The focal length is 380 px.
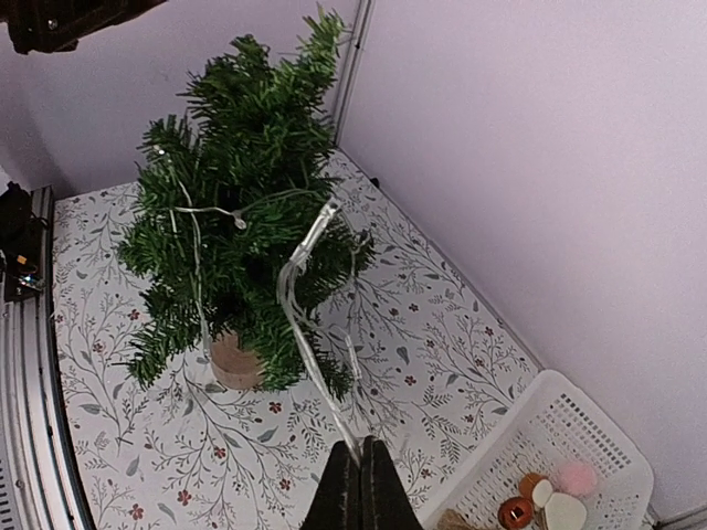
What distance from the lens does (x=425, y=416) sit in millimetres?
497

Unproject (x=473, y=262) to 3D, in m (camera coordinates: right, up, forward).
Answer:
(0.233, 0.001, 0.718)

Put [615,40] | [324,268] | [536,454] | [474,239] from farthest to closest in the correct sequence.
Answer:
[474,239] > [536,454] > [615,40] > [324,268]

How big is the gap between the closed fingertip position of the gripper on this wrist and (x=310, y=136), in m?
0.198

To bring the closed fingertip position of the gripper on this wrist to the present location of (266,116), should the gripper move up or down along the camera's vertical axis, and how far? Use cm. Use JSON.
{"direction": "up", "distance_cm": 14.9}

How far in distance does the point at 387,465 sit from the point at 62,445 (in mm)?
493

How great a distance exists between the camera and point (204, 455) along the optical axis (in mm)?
392

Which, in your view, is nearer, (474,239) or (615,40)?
(615,40)

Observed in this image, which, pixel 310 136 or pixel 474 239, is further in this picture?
pixel 474 239

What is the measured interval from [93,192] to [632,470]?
1091 millimetres

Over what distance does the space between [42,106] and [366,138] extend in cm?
74.1

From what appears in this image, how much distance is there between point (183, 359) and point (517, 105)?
0.641 meters

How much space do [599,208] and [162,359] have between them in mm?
586

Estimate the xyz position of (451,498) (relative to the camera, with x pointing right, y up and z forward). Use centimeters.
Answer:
(12.5, -30.7, 41.3)

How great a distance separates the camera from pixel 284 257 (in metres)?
0.270

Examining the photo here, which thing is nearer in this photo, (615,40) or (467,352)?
(615,40)

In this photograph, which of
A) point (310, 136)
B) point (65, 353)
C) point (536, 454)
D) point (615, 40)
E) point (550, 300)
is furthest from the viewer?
point (550, 300)

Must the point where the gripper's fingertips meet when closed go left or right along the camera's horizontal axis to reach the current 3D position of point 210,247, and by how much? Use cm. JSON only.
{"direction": "left", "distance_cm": 9.8}

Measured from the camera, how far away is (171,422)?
0.408 meters

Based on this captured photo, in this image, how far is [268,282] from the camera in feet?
0.933

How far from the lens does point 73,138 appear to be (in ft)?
1.957

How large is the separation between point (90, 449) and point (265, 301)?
13.19 inches

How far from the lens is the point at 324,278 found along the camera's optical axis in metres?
0.317

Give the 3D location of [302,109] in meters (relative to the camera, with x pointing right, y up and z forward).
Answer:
(-0.034, 0.098, 0.228)

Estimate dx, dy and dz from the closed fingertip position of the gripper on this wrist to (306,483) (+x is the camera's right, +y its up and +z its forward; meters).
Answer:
(-0.060, -0.214, 0.306)

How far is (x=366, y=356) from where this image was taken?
0.550m

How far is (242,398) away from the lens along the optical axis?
0.458m
